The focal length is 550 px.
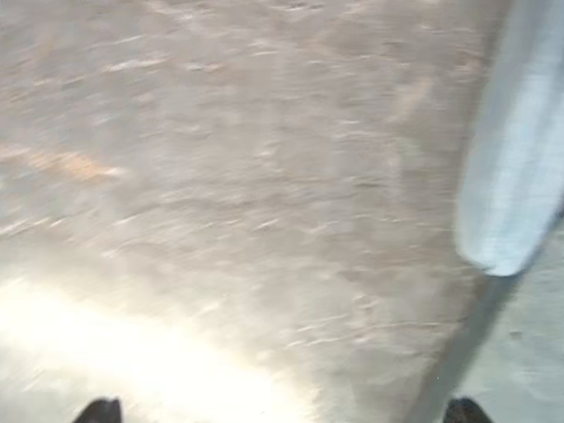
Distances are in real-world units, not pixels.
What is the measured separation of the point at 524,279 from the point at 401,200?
0.062 meters

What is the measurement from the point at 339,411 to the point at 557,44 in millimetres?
190

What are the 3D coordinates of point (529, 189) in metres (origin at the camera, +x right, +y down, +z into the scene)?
(0.094, -0.009, 0.212)

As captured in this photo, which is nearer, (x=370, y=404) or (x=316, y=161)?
(x=316, y=161)

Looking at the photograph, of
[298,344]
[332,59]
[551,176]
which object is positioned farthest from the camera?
[298,344]

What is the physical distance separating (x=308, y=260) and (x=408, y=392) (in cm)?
7.8

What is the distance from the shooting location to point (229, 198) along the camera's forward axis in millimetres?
278

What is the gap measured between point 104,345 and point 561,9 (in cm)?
25.8

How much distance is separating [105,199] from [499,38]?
206 millimetres

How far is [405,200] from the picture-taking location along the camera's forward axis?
10.69 inches

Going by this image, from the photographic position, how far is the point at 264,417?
11.72 inches

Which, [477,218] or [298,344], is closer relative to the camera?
[477,218]

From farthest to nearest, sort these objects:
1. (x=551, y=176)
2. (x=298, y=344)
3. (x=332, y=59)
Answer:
(x=298, y=344), (x=332, y=59), (x=551, y=176)

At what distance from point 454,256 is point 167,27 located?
174mm

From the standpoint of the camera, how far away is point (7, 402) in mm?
309

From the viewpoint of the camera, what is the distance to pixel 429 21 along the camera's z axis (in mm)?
254

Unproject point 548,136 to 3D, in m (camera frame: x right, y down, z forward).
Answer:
(0.100, -0.027, 0.207)

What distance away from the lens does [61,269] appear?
0.292m

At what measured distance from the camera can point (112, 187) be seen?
282mm

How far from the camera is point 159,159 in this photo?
10.91 inches

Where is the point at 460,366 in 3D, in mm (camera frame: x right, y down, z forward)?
(79, 62, 261)

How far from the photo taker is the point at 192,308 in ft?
0.952
